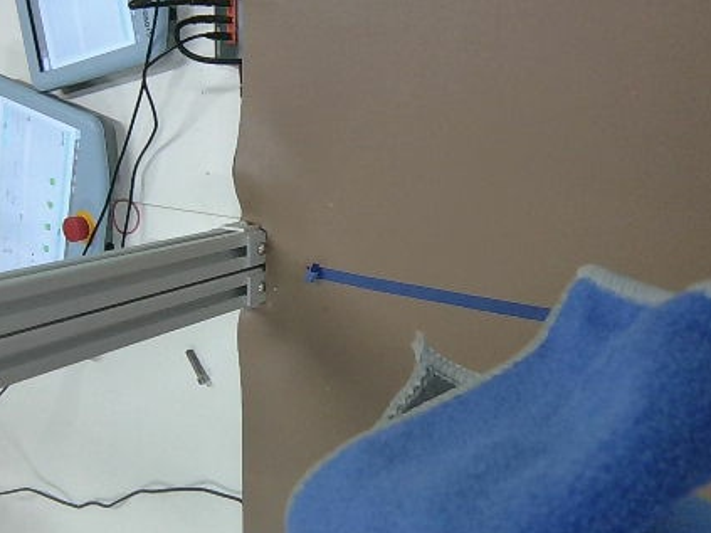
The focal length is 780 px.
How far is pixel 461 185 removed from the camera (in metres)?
0.542

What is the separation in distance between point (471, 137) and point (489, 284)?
10.4 centimetres

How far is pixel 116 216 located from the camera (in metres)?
0.890

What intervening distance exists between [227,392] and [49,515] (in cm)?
41.4

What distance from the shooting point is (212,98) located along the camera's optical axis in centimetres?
78.5

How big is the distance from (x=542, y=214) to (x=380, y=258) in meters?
0.132

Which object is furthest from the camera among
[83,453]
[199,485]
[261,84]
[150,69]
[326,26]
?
[83,453]

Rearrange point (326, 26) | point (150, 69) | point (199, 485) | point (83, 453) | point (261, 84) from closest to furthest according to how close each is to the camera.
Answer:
point (326, 26)
point (261, 84)
point (150, 69)
point (199, 485)
point (83, 453)

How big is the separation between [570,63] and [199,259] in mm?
296

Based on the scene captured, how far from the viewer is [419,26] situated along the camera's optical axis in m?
0.538

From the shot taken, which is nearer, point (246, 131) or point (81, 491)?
point (246, 131)

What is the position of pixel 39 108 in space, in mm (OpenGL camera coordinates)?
(-357, 179, -884)

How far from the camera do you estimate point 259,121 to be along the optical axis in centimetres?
62.6

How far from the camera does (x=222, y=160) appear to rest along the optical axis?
31.24 inches

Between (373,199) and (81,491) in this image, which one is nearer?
(373,199)

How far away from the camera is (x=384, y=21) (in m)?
0.551

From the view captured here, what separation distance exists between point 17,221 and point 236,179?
432 mm

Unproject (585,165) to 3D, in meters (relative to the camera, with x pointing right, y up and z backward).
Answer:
(0.147, 0.065, -0.493)

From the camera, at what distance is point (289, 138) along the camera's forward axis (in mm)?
614

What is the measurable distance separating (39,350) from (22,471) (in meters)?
0.716

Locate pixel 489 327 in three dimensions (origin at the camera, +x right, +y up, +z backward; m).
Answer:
(0.095, -0.043, -0.550)

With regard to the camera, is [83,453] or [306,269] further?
[83,453]

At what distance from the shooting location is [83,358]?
19.80 inches
